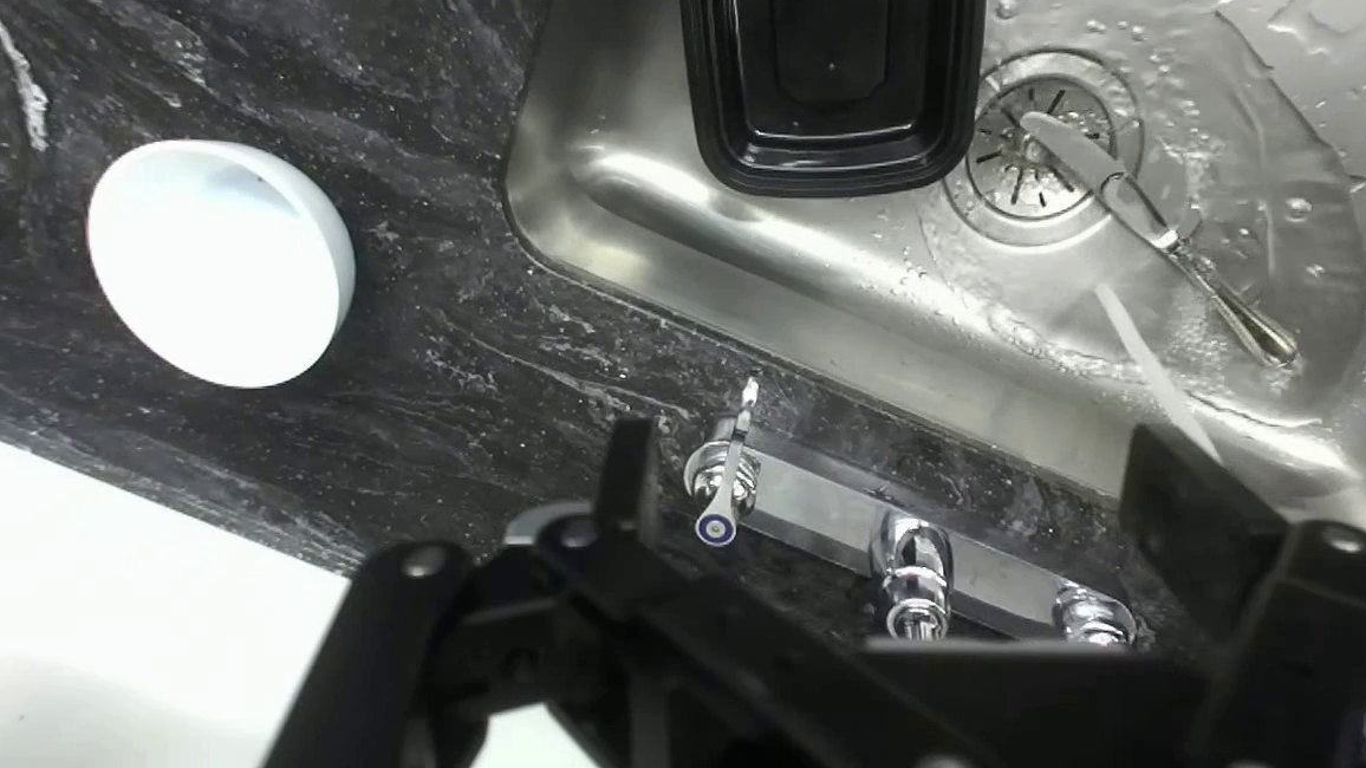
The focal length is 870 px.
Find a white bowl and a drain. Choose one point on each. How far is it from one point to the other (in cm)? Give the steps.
White bowl: pixel (220, 246), depth: about 37.9 cm
Drain: pixel (1018, 196), depth: about 53.4 cm
Gap across the image: about 40.1 cm
Depth gap = 53.4 - 37.9 = 15.5 cm
Total distance = sqrt(gap across the image^2 + depth gap^2) = sqrt(40.1^2 + 15.5^2) = 43.0 cm
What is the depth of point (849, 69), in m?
0.498
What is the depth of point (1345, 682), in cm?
8.3
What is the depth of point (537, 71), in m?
0.393
